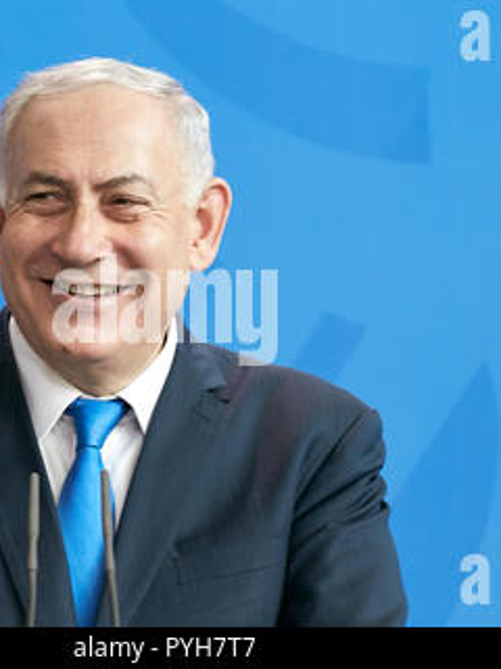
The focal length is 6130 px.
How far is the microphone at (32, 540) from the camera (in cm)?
409.0
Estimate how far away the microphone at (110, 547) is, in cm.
409.5
